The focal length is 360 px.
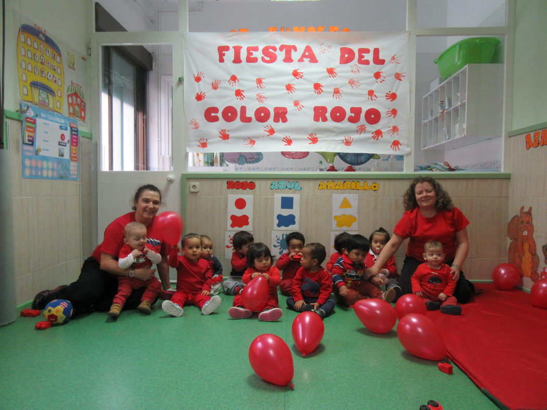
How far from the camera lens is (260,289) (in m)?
2.20

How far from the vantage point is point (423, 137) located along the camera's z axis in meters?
5.05

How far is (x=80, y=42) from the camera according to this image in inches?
124

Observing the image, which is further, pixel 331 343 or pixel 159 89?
pixel 159 89

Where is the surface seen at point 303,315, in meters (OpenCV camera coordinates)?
(0.15, 0.56, 1.81)

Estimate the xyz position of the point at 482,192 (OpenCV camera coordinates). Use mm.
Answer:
(1833, -107, 3129)

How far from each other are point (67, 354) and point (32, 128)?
62.8 inches

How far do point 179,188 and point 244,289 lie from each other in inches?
53.9

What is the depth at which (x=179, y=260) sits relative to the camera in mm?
2613

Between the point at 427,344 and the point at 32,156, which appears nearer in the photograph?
the point at 427,344

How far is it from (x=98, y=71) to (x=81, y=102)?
0.37 meters

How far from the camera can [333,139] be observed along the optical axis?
321 centimetres

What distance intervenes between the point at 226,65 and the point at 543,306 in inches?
121

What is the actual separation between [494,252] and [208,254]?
2482mm

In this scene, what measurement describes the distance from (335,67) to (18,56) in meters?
2.41

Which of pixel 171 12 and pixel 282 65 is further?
pixel 171 12

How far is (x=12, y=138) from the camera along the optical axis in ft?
7.64

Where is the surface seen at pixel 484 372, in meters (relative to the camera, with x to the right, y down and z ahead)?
(0.91, 0.72, 1.53)

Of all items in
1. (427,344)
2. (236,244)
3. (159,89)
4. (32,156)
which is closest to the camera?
(427,344)

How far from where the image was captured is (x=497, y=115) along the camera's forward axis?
10.7ft

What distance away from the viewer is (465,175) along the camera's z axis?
312 cm

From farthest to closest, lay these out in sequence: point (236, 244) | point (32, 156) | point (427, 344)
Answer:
1. point (236, 244)
2. point (32, 156)
3. point (427, 344)

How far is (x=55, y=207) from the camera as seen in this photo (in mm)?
2752
